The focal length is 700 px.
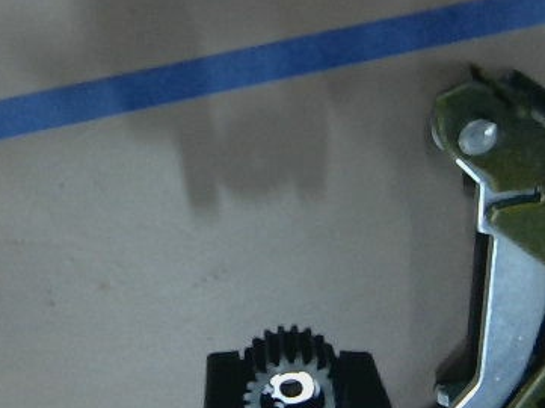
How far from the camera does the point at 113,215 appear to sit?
0.593 ft

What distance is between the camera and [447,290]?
0.214 metres

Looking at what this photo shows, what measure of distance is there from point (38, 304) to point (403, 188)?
0.104 m

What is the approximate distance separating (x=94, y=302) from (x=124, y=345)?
18mm

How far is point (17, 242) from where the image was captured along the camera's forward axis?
18.0 centimetres

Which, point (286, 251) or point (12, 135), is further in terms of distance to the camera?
point (286, 251)

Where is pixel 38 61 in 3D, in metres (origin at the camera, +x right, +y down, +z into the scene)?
(-0.053, -0.033, 0.156)

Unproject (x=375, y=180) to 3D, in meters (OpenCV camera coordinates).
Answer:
(0.027, -0.006, 0.189)

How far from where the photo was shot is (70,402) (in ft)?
0.696

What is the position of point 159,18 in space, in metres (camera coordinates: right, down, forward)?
(-0.026, -0.042, 0.155)

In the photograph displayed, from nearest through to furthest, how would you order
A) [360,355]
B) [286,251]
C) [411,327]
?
[360,355], [286,251], [411,327]

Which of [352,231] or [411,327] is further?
[411,327]

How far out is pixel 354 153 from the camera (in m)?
0.183

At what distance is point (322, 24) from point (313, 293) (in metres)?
0.080

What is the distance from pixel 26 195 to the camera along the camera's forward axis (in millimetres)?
173

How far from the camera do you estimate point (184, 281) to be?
0.643ft

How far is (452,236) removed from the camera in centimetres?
20.3

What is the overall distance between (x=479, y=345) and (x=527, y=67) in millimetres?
83

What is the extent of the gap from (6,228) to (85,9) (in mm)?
62

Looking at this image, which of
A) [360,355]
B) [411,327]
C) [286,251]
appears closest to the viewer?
[360,355]

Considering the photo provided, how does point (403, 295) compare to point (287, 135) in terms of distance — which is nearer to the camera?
point (287, 135)

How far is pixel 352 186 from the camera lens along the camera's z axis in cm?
18.8
